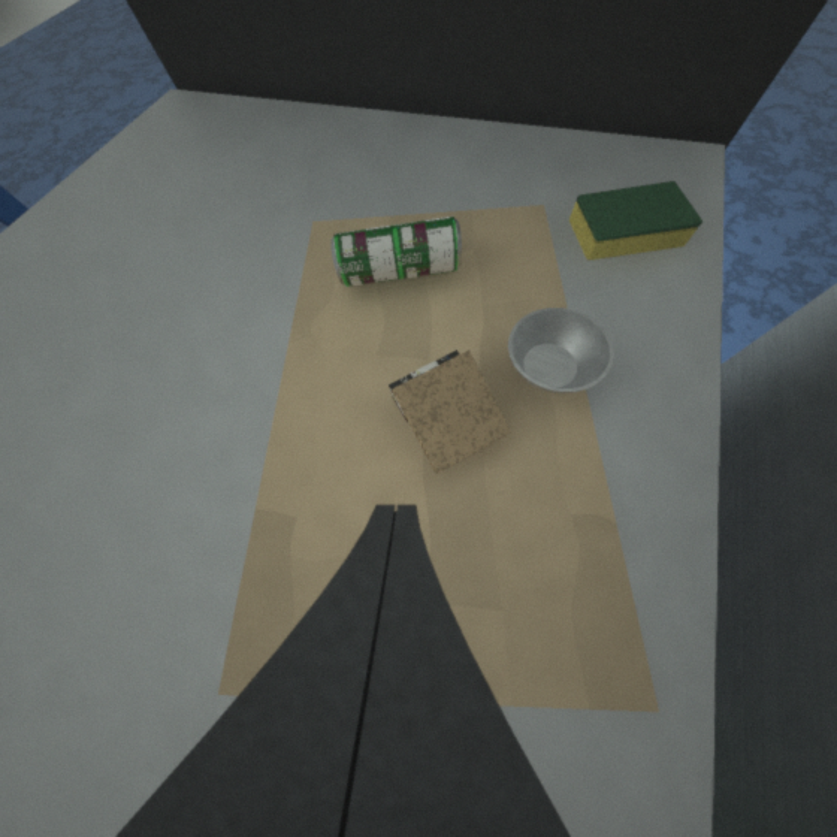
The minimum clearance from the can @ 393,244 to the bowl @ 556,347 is 0.10 m.
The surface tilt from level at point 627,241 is 88 deg.
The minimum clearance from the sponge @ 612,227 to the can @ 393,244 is 0.14 m.
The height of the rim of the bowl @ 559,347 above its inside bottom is 0.03 m.
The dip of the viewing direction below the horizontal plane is 66 deg.
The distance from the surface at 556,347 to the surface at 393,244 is 0.19 m.
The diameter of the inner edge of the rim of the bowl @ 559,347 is 0.08 m.
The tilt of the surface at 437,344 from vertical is 90 deg.
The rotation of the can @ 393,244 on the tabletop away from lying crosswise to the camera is 6 deg.
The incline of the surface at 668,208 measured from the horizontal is 0 deg.
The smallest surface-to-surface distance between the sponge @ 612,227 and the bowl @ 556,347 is 0.11 m.
